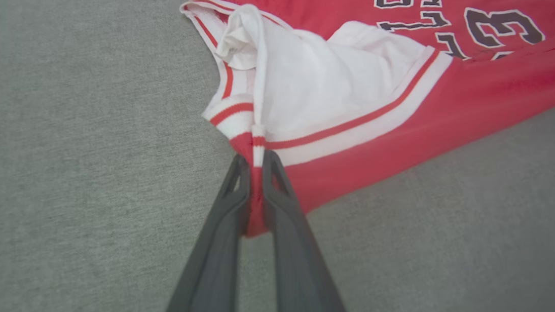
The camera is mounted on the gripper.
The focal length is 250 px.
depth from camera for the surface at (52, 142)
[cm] 15.0 centimeters
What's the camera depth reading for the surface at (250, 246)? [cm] 14.1 centimeters
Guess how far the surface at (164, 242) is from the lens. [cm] 13.8 centimeters
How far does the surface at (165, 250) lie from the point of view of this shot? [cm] 13.7 centimeters
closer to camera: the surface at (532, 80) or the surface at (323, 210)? the surface at (323, 210)
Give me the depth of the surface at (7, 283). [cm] 12.4 centimeters
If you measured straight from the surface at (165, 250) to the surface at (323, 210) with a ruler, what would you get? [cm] 9.1 centimeters
